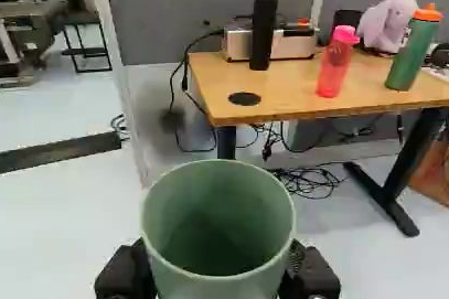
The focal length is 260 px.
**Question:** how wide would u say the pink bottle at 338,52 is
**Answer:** about 6.9 cm

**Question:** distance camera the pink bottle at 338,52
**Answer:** about 67.0 cm

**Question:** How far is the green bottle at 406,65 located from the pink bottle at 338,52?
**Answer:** about 24.4 cm

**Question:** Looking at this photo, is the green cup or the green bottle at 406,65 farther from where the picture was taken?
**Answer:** the green bottle

